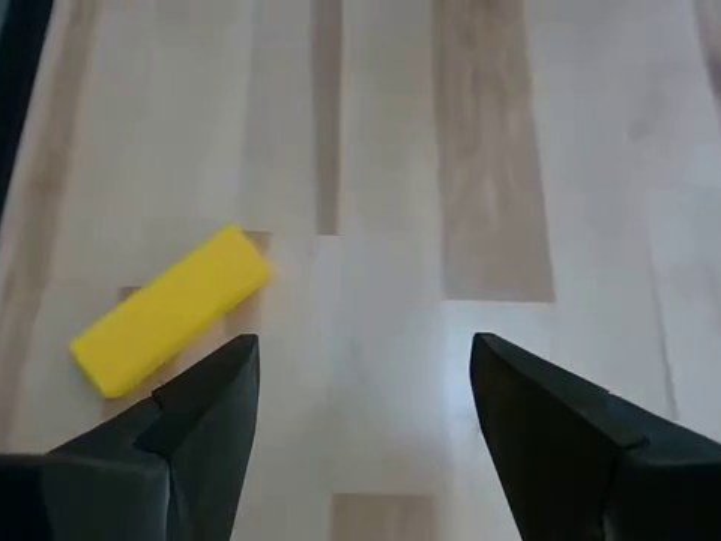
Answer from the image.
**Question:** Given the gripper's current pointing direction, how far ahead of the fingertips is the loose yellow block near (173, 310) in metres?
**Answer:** 0.066 m

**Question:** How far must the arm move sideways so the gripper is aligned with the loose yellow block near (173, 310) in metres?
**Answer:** left: 0.063 m

